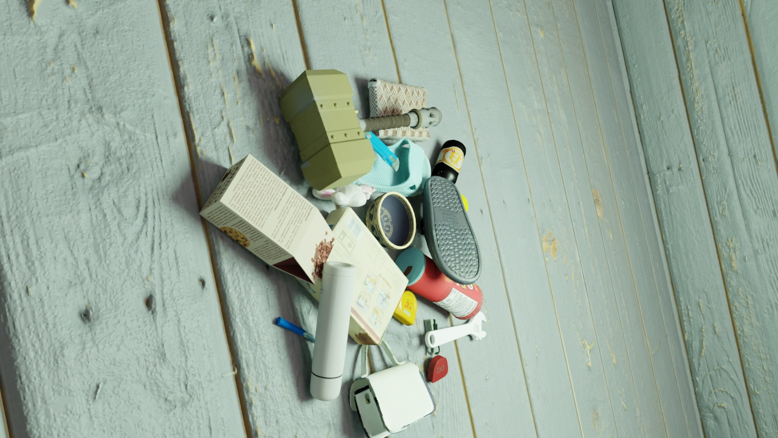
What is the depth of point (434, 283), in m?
1.135
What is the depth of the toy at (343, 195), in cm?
102.5
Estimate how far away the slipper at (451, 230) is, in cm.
116.4
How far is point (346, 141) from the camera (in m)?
0.990
